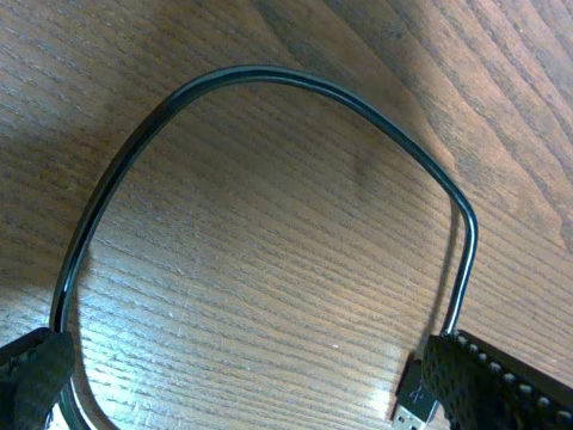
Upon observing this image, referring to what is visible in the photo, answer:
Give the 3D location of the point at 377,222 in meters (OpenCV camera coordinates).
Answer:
(0.034, 0.003, 0.151)

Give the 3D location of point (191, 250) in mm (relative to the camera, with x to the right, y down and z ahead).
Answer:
(-30, 11, 120)

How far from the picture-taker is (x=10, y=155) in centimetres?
9.3

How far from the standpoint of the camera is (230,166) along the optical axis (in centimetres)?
12.1

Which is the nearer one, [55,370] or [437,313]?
[55,370]

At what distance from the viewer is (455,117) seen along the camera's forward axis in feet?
0.512

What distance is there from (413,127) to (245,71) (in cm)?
6.8

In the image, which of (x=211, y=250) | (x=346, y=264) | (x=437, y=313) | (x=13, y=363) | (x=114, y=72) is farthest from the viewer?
(x=437, y=313)

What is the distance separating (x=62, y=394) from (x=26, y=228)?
0.171ft

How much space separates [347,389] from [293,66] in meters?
0.128

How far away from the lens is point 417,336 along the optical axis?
0.569ft

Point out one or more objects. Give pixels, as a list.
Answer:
- loose black cord [260,74]

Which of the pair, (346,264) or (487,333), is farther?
(487,333)

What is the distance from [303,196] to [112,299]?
0.070 metres

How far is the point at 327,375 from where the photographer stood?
0.513 feet

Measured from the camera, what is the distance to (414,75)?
0.472 ft

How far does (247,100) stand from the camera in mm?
119

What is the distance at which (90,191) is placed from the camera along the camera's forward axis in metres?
0.104
